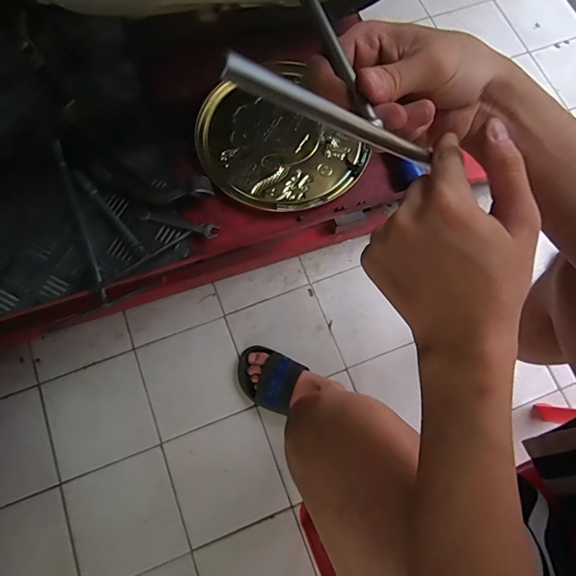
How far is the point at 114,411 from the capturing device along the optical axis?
0.83 meters

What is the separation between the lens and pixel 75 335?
85.8 centimetres

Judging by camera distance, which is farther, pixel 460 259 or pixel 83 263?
pixel 83 263

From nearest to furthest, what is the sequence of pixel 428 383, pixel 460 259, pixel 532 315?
pixel 460 259 → pixel 428 383 → pixel 532 315

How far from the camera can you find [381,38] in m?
0.24

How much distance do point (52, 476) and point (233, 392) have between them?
379 mm

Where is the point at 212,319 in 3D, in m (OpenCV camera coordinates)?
(-0.163, 0.068, 0.874)

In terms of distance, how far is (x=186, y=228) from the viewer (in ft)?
1.88

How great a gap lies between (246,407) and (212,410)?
0.07 meters

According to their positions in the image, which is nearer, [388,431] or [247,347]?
[388,431]

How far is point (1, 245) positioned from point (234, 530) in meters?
0.63

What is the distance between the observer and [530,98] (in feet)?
0.88

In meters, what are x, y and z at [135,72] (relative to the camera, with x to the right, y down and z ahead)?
(-0.240, -0.340, 0.640)

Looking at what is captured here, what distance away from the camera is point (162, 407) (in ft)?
2.72

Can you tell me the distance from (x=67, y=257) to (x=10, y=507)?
0.55m

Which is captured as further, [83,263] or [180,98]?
[180,98]

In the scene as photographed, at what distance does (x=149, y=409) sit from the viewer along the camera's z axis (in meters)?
0.83

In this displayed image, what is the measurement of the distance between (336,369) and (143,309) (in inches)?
17.04

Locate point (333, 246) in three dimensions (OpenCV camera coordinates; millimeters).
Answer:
(103, -94, 926)

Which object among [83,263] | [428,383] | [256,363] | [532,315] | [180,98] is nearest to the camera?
[428,383]

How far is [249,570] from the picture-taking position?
0.75m

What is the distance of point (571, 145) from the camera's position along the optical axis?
0.28 m

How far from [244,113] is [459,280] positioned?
52.0cm
